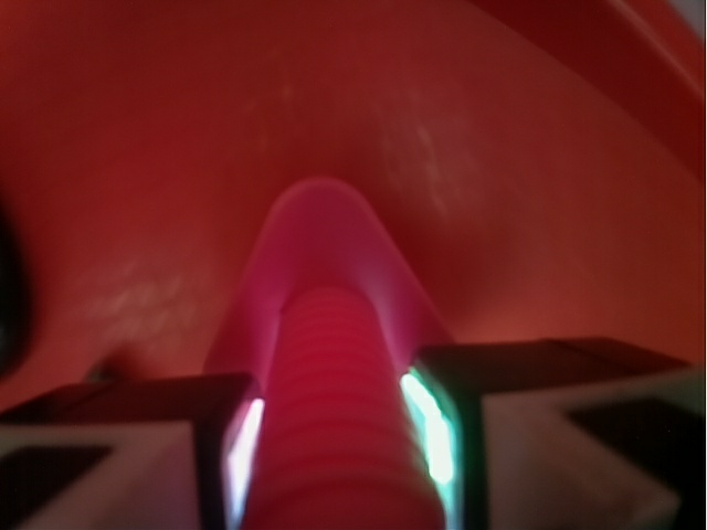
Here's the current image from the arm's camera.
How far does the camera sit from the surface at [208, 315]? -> around 4.4 in
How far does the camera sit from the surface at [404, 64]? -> around 3.6 in
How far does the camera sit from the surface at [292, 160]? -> around 3.9 in
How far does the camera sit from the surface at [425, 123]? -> around 3.8 in
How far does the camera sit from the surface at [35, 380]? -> around 4.9 in
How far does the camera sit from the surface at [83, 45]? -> around 3.5 in
